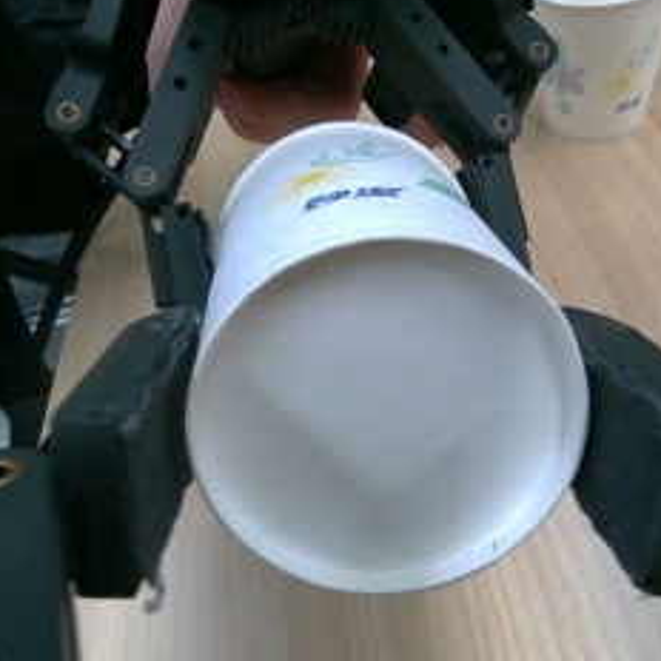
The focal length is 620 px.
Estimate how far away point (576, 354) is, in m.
0.079
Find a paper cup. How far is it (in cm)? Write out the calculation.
Pixel: (386, 397)
Edges: (206, 495), (508, 252)
Apparent size = sqrt((508 - 206)**2 + (495 - 252)**2) = 388 px
Physical size ~ 5.0 cm
Depth = focal length * physical size / apparent size = 620 * 5.0 / 388 = 8.0 cm
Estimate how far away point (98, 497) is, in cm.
6.9
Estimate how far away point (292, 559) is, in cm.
8.5
